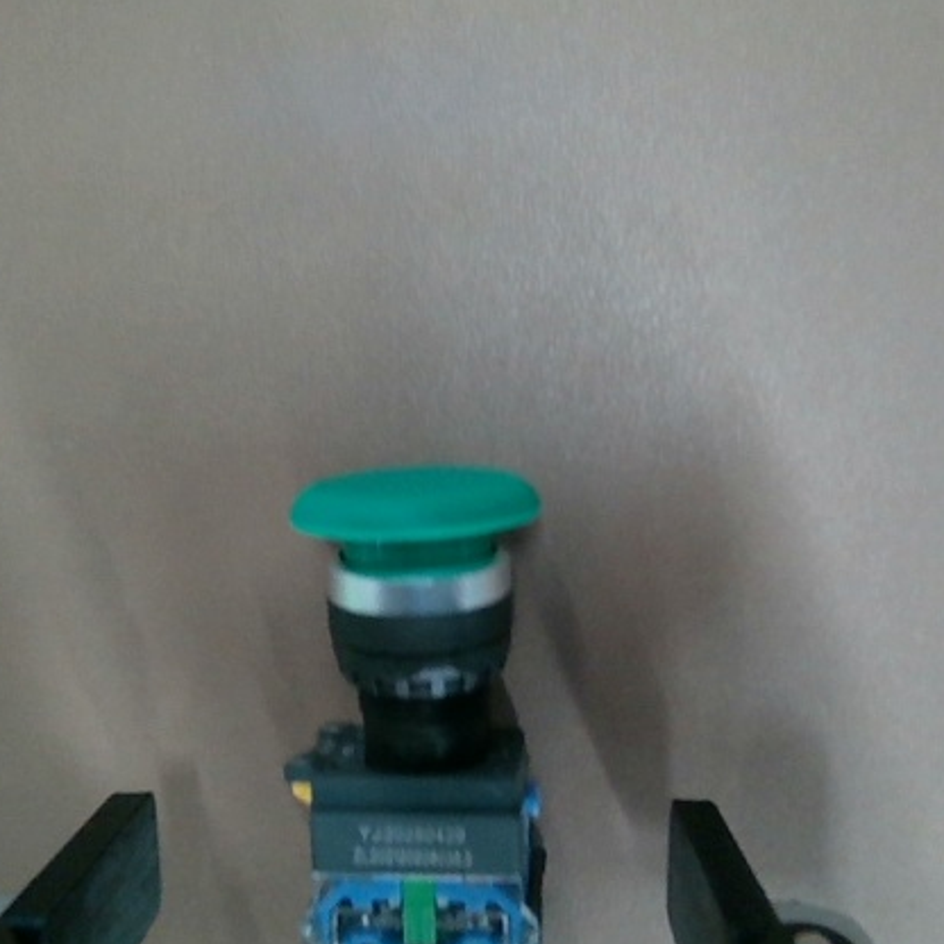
jaw tip to the button at pixel [418, 704] distance (millimeters): 45
